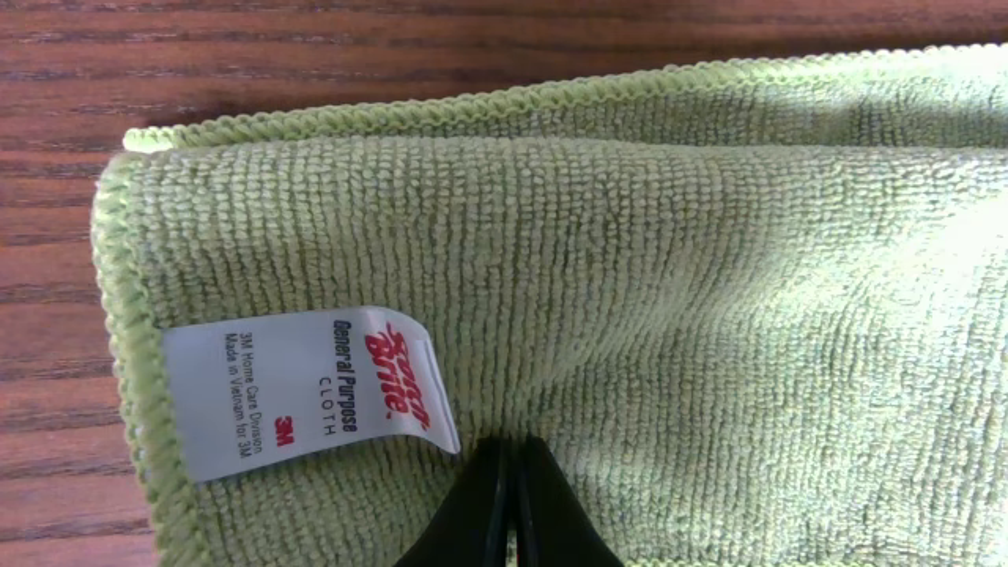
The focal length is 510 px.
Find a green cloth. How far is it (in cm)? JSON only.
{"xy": [687, 246], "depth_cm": 8.3}
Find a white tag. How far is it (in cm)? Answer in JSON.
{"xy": [295, 385], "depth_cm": 8.0}
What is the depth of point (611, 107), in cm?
9.0
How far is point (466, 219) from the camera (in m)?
0.079
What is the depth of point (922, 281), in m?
0.094
